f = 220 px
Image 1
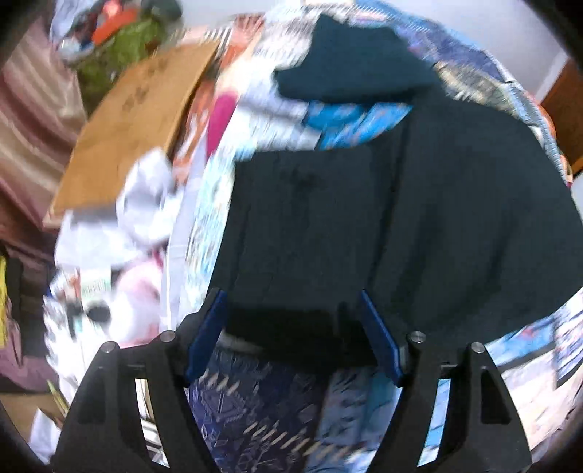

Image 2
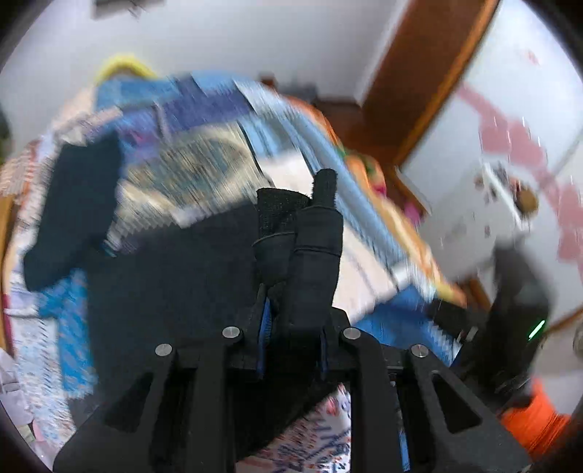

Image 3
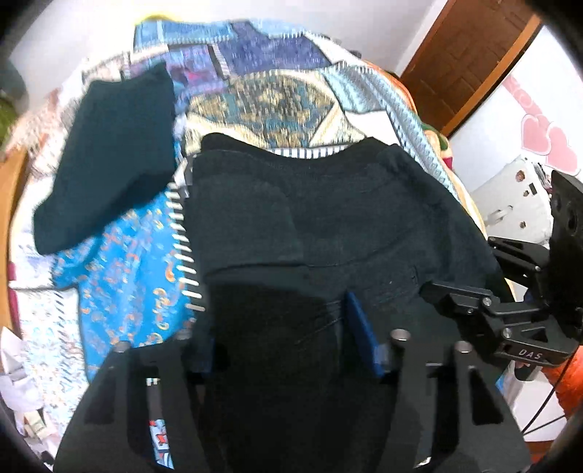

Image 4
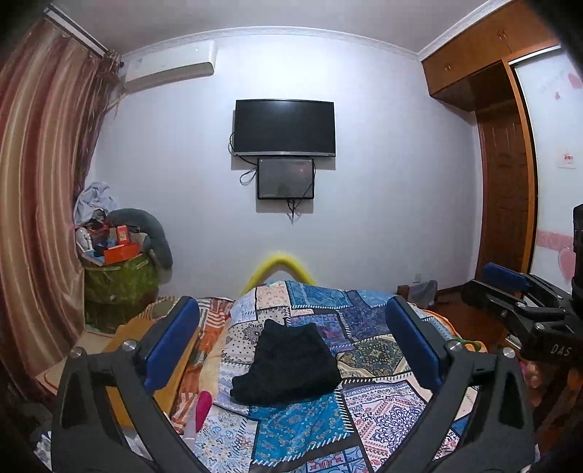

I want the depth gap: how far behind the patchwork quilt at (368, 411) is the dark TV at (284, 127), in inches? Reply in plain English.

Around 45.1 inches deeper.

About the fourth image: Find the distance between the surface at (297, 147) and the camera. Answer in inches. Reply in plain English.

Looks like 58.8 inches.

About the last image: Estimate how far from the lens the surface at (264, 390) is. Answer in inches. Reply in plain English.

Roughly 17.4 inches from the viewpoint.

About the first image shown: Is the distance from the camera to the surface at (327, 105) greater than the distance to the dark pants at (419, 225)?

Yes.

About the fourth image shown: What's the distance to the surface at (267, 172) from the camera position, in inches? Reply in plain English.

The camera is 59.2 inches from the surface at (267, 172).

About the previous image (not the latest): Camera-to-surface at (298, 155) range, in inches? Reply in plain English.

Roughly 9.3 inches.

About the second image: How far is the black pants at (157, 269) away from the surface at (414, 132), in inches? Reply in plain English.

Roughly 55.7 inches in a straight line.

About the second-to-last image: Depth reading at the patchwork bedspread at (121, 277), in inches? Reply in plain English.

Somewhere near 7.0 inches.

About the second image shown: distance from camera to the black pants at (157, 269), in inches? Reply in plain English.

The depth is 7.3 inches.

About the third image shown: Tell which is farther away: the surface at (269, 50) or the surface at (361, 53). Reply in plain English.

That's the surface at (361, 53).

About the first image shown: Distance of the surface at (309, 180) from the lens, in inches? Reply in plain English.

Looks like 7.4 inches.

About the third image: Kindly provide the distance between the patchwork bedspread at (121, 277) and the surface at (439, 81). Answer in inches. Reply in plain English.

roughly 92.0 inches

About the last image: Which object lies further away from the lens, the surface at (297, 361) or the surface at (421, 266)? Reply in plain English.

The surface at (421, 266) is deeper.

